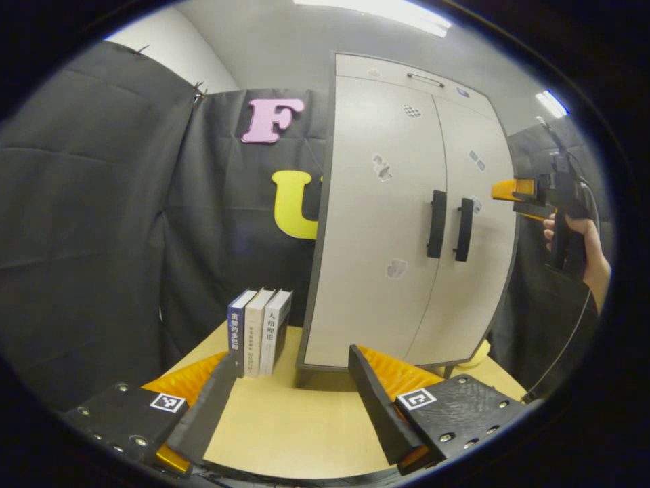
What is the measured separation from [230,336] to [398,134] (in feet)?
2.219

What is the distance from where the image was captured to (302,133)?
0.876 meters

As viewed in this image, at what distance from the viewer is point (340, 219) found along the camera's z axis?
1.367 ft

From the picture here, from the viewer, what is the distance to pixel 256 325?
0.484 m

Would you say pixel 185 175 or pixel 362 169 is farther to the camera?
pixel 185 175

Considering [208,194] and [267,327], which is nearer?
[267,327]

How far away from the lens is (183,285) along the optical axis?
80.6 centimetres

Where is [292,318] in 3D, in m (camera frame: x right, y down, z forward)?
(-0.134, 0.374, 0.900)

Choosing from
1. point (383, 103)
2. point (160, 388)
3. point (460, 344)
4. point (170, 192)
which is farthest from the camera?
point (170, 192)

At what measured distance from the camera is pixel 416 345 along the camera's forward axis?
45.5 centimetres

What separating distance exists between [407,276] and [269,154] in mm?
798

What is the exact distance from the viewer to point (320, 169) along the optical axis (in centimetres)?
88.2

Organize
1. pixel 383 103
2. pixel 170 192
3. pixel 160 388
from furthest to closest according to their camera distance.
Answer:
1. pixel 170 192
2. pixel 383 103
3. pixel 160 388

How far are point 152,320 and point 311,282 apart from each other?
30.77 inches

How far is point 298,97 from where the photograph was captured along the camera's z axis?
874 millimetres

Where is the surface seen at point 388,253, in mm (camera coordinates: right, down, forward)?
(130, 20, 427)

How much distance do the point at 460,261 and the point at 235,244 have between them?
820 millimetres

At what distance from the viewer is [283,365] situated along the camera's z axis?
0.583m

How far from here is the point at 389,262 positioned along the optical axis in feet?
1.408

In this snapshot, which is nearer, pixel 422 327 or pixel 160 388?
pixel 160 388

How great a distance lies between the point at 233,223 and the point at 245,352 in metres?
0.603

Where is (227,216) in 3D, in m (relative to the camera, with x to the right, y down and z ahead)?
(-0.415, -0.137, 0.852)

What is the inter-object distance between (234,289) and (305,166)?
69.0 centimetres
